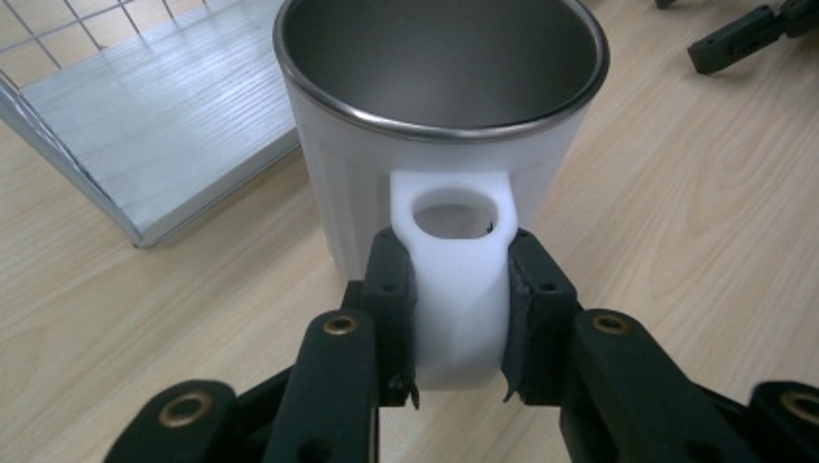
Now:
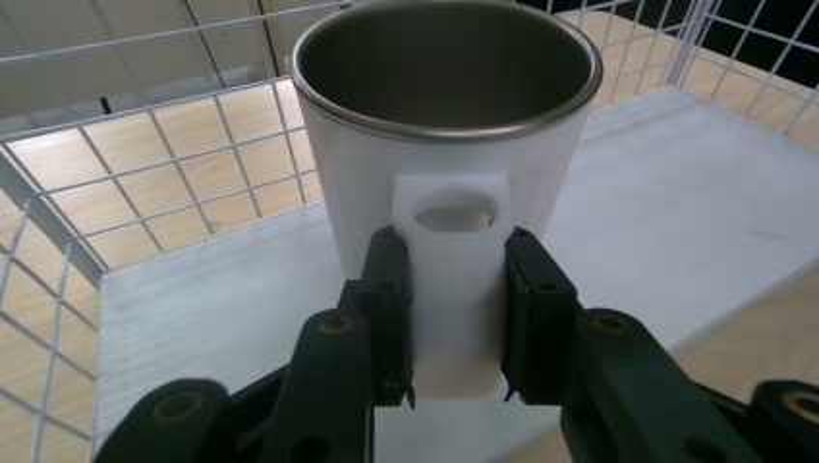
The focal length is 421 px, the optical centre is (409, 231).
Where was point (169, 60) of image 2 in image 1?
out of view
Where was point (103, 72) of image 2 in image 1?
out of view
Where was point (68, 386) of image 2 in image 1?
[33, 162]
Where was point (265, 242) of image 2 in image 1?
[151, 45]
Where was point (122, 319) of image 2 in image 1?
[56, 107]
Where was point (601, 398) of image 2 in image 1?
on the gripper
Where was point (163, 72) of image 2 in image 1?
out of view
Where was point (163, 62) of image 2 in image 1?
out of view
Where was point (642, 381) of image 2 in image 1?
on the gripper
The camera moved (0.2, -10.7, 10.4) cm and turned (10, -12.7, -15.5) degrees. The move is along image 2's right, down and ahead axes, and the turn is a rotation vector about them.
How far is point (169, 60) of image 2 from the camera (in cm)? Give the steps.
In image 1: out of view, so can't triangulate
Depth ~ 171.2 cm
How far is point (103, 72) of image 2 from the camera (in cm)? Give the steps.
In image 1: out of view, so can't triangulate
Depth ~ 175.6 cm
